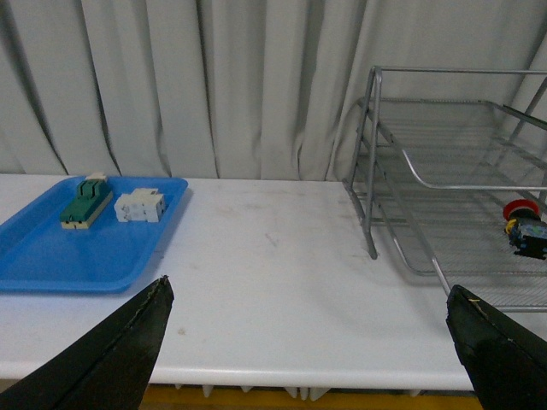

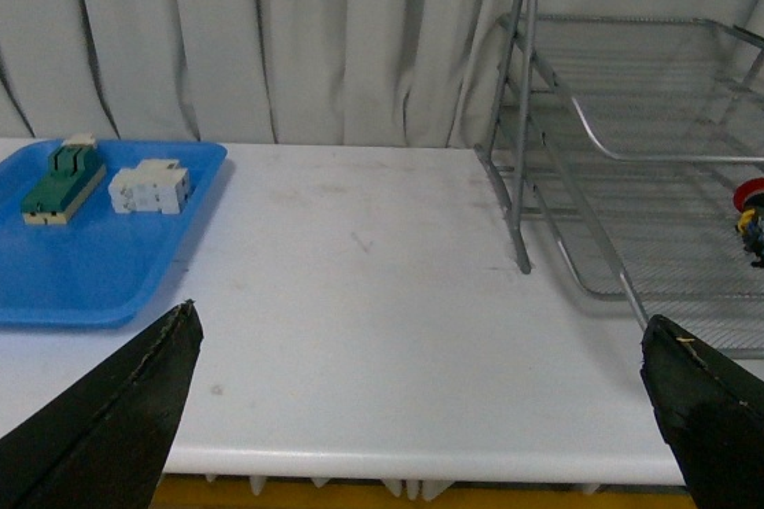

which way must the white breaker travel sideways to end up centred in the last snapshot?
Right.

